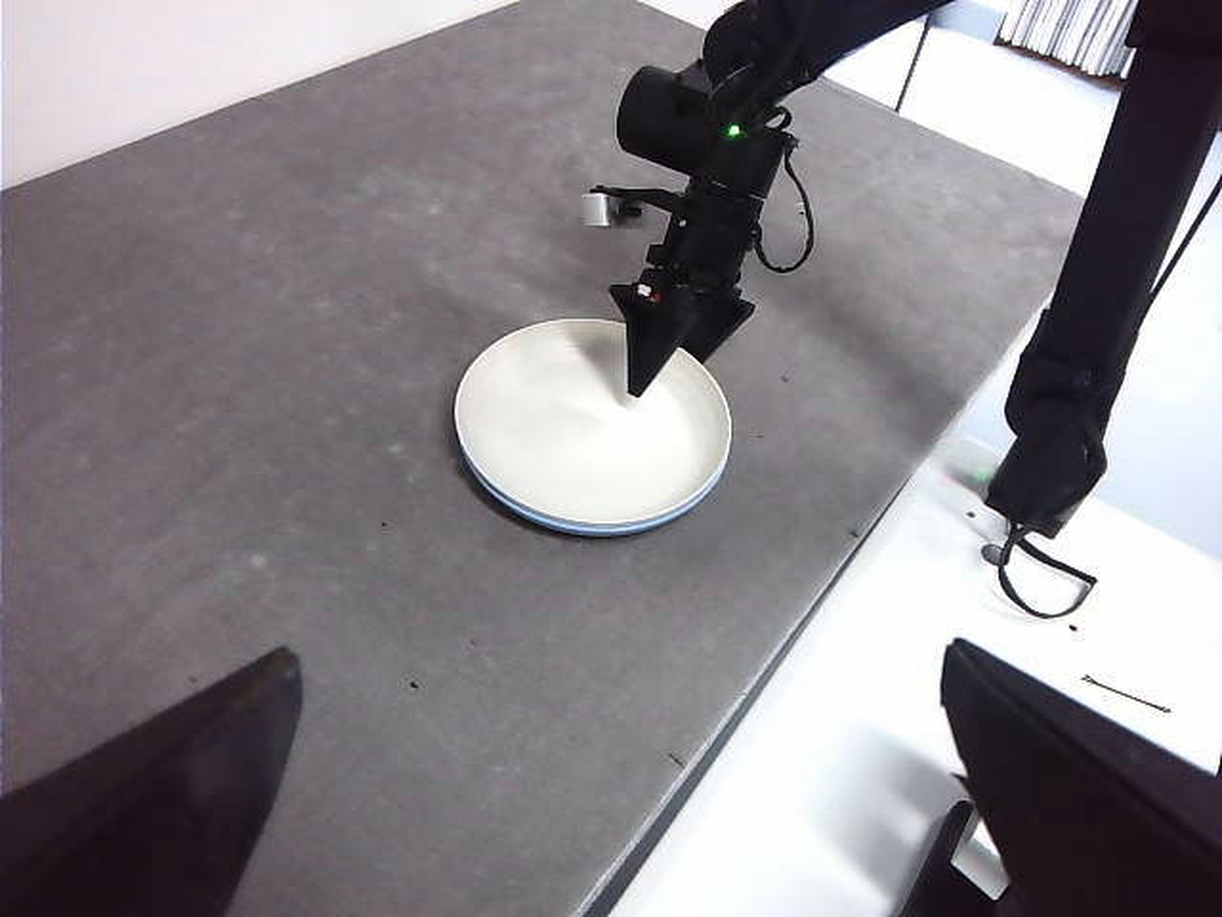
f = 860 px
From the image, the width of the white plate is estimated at 7.9 inches.
